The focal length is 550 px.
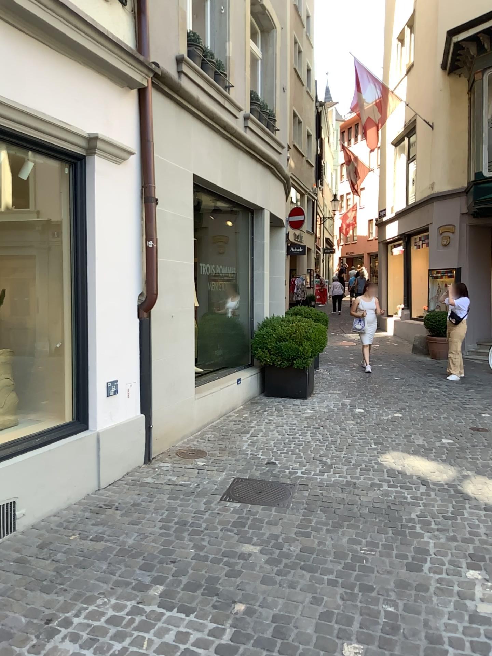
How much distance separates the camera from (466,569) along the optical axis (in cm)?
307

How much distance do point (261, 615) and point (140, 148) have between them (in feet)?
11.9

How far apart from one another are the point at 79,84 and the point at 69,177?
2.15ft

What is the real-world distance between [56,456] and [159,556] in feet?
3.50

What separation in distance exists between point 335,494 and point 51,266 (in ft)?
9.69

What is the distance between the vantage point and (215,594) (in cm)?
277

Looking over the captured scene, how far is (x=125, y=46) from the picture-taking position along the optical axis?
163 inches

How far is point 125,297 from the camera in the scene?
178 inches

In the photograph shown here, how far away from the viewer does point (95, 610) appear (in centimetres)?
262

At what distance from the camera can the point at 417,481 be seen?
441 cm

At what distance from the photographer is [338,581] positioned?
2.92 meters

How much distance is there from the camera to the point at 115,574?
9.63 ft

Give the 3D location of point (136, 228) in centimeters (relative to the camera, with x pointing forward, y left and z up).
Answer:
(464, 95, 83)

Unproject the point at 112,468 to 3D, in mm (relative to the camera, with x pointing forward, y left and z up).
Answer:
(4324, 1065, -1133)

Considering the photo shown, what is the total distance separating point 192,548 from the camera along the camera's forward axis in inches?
127

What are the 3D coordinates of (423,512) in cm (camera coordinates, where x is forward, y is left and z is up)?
(383, -123, -131)

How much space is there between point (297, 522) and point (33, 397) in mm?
2503

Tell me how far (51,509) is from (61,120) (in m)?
2.60
